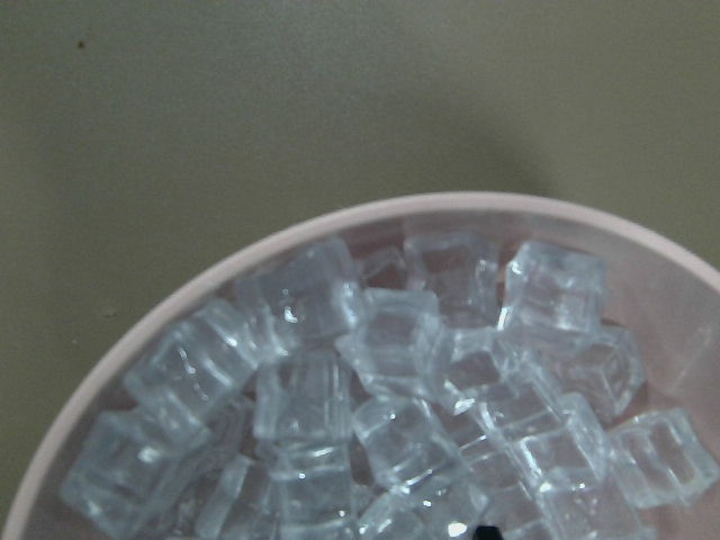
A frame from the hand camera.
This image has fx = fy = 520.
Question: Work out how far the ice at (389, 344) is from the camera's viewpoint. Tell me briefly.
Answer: Roughly 13.6 centimetres.

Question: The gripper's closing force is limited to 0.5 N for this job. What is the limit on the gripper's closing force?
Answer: 0.5 N

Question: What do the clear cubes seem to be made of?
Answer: Ice or clear plastic

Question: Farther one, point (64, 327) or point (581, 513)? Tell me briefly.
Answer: Farther: point (64, 327)

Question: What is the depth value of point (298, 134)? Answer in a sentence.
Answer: It's about 19.4 centimetres away.

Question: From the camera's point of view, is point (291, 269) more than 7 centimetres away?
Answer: yes

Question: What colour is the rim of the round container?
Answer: Pale pink

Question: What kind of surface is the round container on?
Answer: A plain, dull greenish-brown surface

